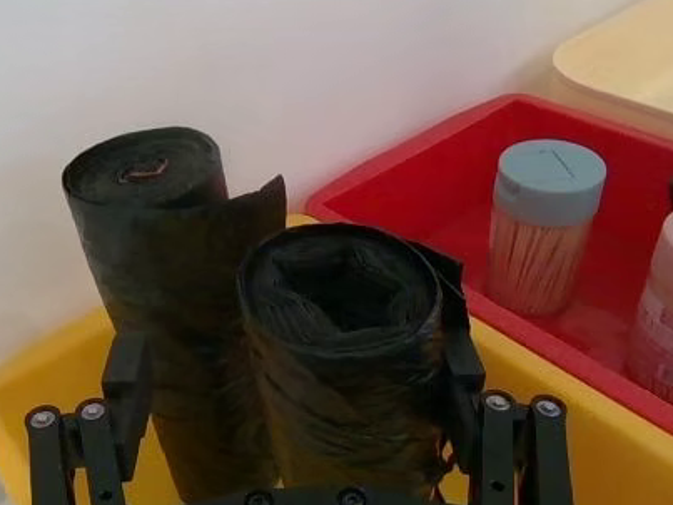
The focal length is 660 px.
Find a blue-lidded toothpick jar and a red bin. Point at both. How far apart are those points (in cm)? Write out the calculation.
Blue-lidded toothpick jar: at (545, 228), depth ≈ 31.2 cm
Red bin: at (406, 158), depth ≈ 37.1 cm
Difference in the image plane ≈ 7.0 cm
Depth difference = 37.1 − 31.2 = 5.9 cm
Total distance = √(difference in the image plane² + depth difference²) = √(7.0² + 5.9²) = 9.2 cm
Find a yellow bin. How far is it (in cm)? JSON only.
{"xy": [12, 388], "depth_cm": 26.0}
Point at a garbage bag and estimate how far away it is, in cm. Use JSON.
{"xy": [346, 413], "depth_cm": 15.1}
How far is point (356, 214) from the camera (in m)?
0.361
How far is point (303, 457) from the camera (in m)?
0.162
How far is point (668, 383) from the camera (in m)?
0.286
